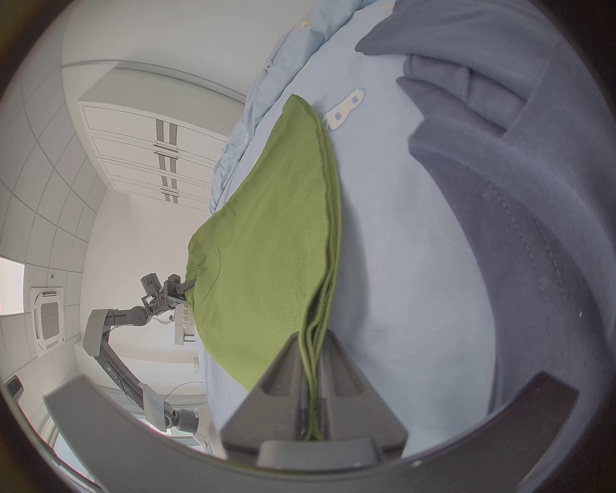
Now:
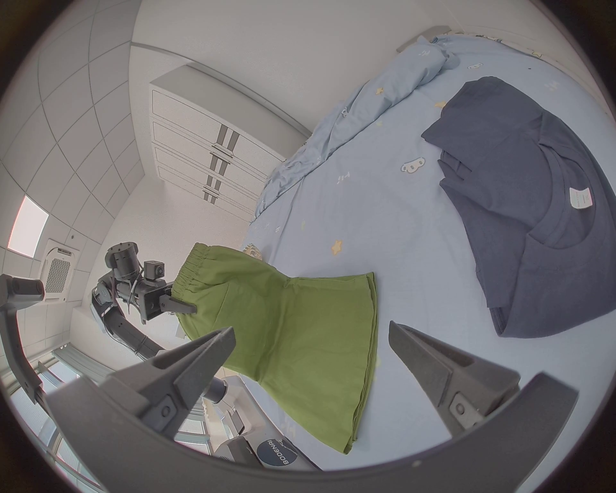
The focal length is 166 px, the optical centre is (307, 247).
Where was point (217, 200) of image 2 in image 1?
[179, 198]
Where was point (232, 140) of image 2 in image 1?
[172, 134]
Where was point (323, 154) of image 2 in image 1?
[249, 128]
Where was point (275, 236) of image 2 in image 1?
hidden
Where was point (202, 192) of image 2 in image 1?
[161, 194]
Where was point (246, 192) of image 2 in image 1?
[205, 184]
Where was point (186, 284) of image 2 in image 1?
moved
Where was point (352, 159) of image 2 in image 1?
[271, 127]
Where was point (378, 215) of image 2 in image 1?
hidden
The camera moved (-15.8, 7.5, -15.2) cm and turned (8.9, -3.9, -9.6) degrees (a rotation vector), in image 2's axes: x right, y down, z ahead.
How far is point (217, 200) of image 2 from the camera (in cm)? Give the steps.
Match in image 1: (179, 198)
Lens distortion: too large to triangulate
Depth ≈ 220.5 cm
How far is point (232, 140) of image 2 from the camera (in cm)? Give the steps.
Match in image 1: (172, 134)
Lens distortion: too large to triangulate
Depth ≈ 126.2 cm
